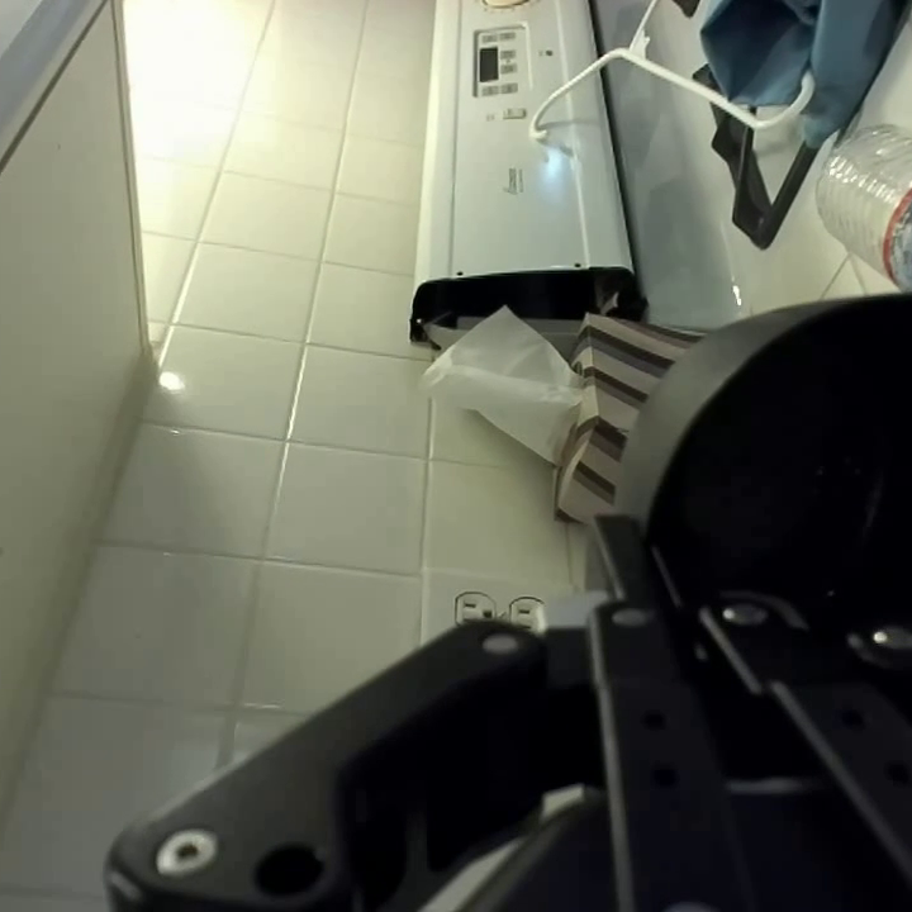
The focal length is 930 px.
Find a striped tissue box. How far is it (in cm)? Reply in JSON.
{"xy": [627, 352], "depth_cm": 66.2}
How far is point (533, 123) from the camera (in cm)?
84.0
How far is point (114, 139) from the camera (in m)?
0.557
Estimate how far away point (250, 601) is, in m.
0.619
